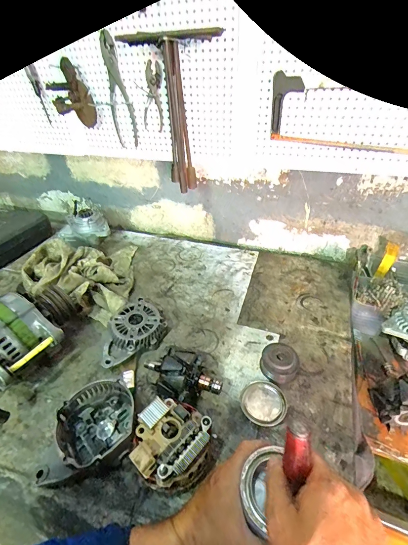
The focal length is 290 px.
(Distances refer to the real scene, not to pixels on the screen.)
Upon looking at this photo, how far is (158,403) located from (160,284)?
15.21 inches

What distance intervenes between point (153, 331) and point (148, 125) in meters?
0.531

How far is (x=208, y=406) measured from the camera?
500 mm

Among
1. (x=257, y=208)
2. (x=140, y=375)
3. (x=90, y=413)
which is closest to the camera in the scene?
(x=90, y=413)

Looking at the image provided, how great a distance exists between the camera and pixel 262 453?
346mm

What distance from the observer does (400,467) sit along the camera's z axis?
831 millimetres

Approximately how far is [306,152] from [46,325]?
0.660 meters

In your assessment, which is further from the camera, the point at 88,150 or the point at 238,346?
the point at 88,150

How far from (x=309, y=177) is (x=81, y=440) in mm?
743

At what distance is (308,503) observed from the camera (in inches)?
9.37

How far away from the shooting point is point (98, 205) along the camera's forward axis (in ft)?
3.497

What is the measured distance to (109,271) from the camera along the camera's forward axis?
0.749 meters

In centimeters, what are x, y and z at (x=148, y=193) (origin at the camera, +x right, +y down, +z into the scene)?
(-17.8, -25.6, 92.6)

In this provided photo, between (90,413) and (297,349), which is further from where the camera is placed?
(297,349)

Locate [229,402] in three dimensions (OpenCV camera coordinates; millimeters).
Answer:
(45, 228, 501)

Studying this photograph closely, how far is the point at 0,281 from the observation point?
0.774 m

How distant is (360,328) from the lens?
27.13 inches

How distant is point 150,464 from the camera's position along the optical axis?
0.352 metres

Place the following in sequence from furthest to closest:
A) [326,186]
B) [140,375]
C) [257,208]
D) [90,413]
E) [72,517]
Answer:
[257,208], [326,186], [140,375], [90,413], [72,517]

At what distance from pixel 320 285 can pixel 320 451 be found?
15.65 inches

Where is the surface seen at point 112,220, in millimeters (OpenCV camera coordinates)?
(-324, -184, 1012)

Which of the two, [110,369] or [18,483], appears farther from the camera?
[110,369]

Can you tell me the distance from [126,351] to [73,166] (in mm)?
700
